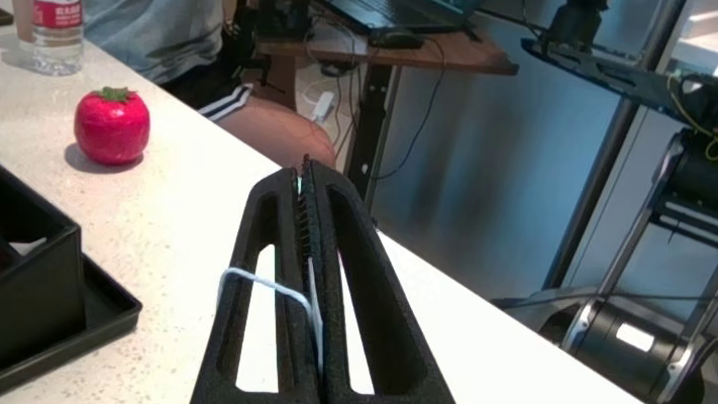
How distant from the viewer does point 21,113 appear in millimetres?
688

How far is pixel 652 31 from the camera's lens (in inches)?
56.81

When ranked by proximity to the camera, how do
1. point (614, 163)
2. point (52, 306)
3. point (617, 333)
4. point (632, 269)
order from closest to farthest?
point (52, 306), point (617, 333), point (632, 269), point (614, 163)

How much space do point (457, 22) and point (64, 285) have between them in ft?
3.862

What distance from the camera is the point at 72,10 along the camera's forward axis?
77.6 centimetres

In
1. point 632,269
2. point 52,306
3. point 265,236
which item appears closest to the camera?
point 265,236

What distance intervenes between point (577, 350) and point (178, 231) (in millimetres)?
848

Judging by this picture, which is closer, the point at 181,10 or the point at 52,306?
the point at 52,306

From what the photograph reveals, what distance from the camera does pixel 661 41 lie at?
1467 millimetres

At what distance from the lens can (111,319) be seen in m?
0.415

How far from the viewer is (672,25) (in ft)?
4.800

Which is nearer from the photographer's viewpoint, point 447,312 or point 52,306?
point 52,306

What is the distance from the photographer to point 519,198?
169.5 cm

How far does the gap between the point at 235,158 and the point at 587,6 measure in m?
0.846

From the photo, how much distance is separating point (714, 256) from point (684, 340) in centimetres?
21.0

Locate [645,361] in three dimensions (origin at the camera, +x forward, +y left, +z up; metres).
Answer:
(1.129, -0.450, -0.255)

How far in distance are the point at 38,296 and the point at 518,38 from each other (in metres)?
1.220

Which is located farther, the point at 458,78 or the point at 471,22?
the point at 458,78

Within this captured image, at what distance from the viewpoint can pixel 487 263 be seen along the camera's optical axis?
1.816 metres

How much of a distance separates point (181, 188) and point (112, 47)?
2.348 feet

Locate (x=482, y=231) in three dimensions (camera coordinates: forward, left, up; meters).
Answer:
(1.796, -0.313, -0.078)

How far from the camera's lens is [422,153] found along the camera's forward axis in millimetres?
1865

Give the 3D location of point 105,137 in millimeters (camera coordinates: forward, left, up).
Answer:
(596, 243, 62)
